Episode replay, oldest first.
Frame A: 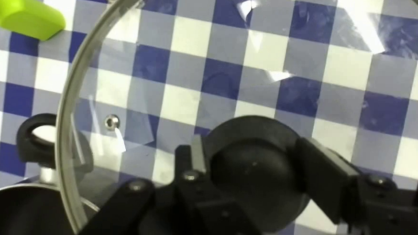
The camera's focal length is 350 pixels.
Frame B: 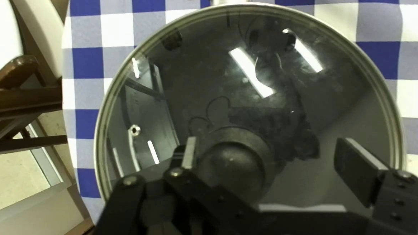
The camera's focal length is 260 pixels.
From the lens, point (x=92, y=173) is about 0.365 m away.
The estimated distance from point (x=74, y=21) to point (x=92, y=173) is 0.204 m.
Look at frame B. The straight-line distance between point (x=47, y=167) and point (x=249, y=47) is 1.266 m.
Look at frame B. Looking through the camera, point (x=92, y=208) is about 0.370 m away.
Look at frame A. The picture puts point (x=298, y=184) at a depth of 0.155 m.
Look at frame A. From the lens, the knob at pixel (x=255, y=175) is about 0.151 m away.
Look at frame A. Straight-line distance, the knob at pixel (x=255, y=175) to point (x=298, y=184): 0.020 m.
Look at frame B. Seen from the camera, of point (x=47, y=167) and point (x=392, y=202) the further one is point (x=47, y=167).
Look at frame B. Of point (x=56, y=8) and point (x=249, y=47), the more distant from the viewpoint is point (x=56, y=8).
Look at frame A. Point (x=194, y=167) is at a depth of 0.135 m.
